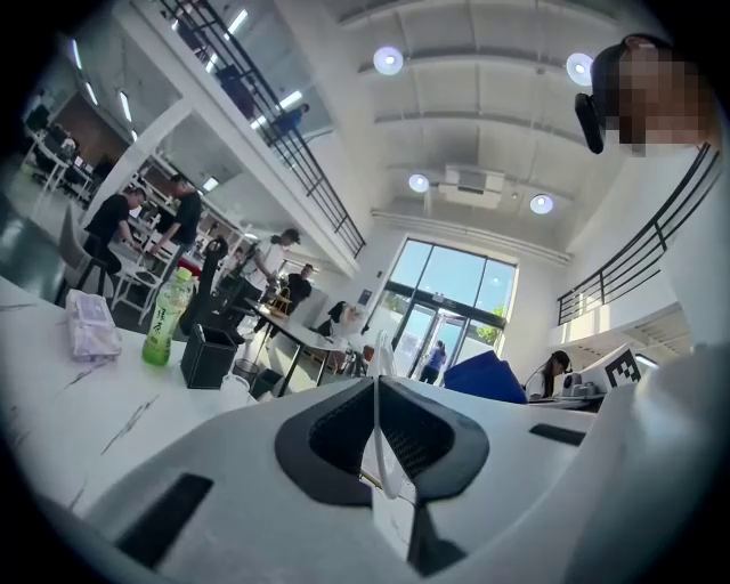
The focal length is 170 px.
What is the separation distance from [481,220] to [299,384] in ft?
19.348

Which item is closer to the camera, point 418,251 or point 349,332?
point 349,332

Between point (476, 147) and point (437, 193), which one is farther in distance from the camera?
point (437, 193)

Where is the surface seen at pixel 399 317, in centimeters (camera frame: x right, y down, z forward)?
(75.4, 68.9, 457.9)

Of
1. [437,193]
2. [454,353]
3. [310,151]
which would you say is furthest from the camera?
[437,193]

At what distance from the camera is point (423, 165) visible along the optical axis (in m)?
4.421

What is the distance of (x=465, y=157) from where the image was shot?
11.839 ft

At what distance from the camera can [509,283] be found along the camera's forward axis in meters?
4.097

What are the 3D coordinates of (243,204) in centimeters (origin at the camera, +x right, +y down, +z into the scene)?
(-337.7, -230.8, 365.1)

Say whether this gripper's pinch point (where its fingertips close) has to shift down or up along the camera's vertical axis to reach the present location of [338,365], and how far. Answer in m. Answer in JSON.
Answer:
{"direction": "down", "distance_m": 1.371}

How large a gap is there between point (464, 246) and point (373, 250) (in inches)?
111.78

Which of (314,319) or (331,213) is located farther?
(314,319)

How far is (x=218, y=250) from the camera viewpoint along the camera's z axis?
1.124 meters

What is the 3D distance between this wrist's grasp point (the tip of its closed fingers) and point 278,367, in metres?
2.671

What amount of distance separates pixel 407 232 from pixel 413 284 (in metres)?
1.821

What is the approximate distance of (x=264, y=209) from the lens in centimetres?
351.2

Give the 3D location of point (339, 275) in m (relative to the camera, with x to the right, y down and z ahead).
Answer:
(-1.045, -0.539, 5.490)

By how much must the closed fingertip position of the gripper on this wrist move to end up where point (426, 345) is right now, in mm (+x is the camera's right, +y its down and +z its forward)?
(1364, 1289, 4055)

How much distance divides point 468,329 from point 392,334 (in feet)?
6.391

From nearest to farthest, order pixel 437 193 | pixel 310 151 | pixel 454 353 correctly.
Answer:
pixel 310 151 → pixel 454 353 → pixel 437 193

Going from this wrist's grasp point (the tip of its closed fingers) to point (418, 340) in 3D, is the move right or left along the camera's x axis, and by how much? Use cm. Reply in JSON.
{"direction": "right", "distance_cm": 117.6}

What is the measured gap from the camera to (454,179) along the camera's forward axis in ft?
12.175

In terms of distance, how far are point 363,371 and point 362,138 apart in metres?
6.003

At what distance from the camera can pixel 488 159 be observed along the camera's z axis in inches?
129.96

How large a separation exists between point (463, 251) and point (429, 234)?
1188 mm

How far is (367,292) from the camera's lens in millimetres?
4928

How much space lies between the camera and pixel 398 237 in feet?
17.812
